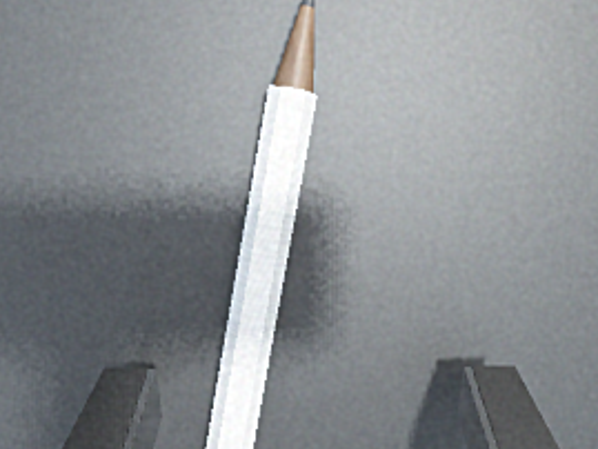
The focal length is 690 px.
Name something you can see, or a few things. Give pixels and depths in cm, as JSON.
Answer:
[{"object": "pencil", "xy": [252, 321], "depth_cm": 12.8}]

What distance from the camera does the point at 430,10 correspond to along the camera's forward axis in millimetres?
132

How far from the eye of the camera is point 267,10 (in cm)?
13.1

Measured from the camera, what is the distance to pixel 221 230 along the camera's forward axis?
0.440ft

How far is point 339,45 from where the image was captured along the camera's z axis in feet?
0.432

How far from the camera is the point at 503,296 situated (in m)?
0.138

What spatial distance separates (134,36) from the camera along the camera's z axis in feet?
0.426

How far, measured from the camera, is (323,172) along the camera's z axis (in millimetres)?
134
